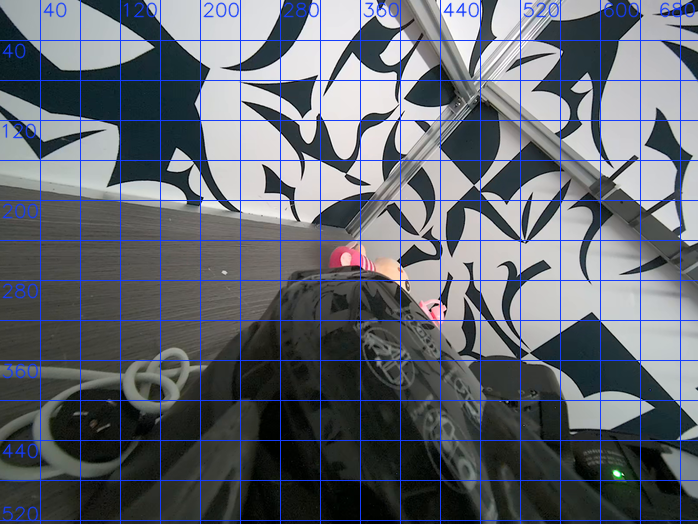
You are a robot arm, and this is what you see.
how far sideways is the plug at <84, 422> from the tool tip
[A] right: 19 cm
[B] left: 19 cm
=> B
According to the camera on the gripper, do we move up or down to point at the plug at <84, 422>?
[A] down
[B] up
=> A
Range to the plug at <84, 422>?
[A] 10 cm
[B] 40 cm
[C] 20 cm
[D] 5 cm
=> C
